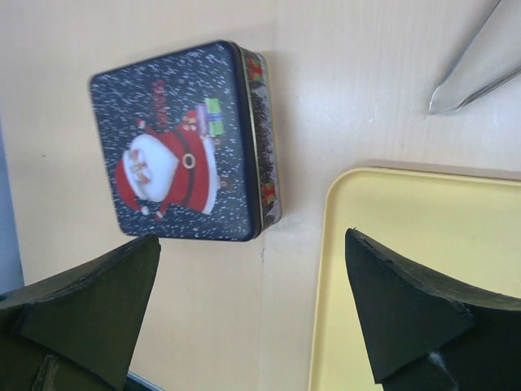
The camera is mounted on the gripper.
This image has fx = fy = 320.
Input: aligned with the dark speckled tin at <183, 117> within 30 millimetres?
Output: No
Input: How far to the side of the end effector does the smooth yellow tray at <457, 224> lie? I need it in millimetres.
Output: 162 millimetres right
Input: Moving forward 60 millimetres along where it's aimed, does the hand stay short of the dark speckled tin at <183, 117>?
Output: Yes
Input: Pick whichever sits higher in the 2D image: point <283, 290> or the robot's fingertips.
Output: The robot's fingertips
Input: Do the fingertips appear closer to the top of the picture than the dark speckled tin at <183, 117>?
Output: No
